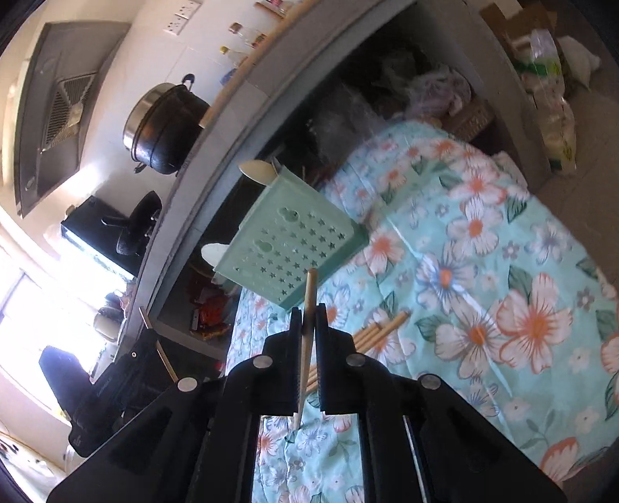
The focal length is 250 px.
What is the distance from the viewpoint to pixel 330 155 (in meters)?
0.62

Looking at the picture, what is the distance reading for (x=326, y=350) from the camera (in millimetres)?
84

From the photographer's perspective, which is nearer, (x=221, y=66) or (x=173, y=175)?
(x=221, y=66)

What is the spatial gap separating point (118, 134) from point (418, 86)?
127.1 cm

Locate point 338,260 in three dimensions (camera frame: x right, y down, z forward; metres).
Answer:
(0.039, 0.012, 0.324)

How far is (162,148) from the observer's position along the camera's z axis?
548 millimetres

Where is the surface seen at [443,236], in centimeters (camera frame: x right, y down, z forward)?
(13.6, -1.5, 22.2)

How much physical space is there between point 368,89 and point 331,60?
1.154 ft

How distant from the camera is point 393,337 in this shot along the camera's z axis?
205 mm

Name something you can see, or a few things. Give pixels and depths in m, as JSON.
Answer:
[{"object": "holder", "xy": [293, 246], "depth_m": 0.323}]

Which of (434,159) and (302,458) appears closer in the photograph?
(302,458)

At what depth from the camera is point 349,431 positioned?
0.577ft

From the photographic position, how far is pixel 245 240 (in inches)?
12.52

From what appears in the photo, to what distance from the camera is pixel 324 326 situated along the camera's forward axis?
3.86 inches

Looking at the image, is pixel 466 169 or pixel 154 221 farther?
pixel 154 221

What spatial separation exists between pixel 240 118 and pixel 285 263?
26.9 cm

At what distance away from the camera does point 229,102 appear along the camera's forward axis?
1.160 feet

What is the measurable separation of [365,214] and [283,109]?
0.848ft
